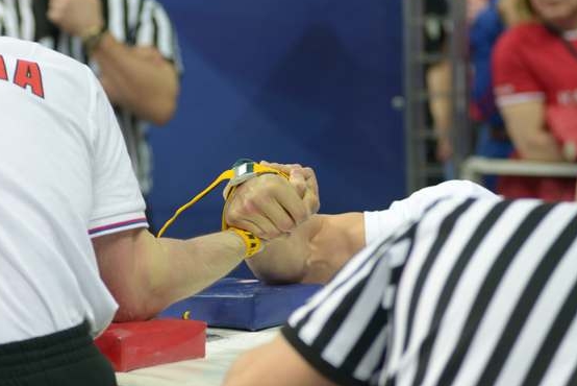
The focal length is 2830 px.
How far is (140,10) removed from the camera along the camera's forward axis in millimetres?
10126

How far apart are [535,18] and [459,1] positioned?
5.84 ft

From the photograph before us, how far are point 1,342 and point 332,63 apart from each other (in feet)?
25.0

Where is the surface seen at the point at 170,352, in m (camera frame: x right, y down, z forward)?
(-0.20, 0.27, 4.90)

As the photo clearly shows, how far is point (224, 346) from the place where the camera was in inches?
202

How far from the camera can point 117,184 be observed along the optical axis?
16.0ft

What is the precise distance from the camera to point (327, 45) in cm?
1187

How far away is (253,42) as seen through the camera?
451 inches

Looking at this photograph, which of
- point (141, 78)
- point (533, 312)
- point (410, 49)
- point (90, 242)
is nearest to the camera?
point (533, 312)

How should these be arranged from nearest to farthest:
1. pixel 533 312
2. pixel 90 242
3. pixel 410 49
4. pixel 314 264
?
pixel 533 312 → pixel 90 242 → pixel 314 264 → pixel 410 49

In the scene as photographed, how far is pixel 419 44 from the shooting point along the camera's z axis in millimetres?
12249

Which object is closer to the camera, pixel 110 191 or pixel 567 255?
pixel 567 255

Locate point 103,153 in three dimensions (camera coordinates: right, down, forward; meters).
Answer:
(-0.32, -0.07, 4.84)

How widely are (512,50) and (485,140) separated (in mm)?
1279

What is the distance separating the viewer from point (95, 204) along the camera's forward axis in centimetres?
483

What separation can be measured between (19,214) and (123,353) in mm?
467

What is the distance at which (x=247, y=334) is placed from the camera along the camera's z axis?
535 cm

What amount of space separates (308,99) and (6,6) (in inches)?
85.8

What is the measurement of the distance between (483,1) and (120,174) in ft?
28.7

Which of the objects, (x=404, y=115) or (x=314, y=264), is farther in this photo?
(x=404, y=115)

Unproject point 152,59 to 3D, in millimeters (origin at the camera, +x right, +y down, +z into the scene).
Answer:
(-476, -465, 9911)

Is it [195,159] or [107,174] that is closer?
[107,174]

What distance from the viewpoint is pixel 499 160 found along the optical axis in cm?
1157
